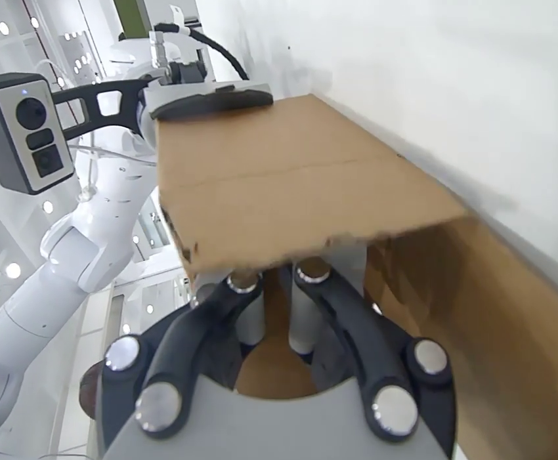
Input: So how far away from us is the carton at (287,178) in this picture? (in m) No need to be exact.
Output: 0.09 meters
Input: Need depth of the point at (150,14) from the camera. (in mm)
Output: 741 millimeters
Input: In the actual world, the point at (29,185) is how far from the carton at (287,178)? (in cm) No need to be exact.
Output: 17 centimeters
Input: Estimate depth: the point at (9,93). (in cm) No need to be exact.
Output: 15 centimeters
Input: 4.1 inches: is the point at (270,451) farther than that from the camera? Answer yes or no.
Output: No
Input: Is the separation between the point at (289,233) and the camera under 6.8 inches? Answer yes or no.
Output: Yes
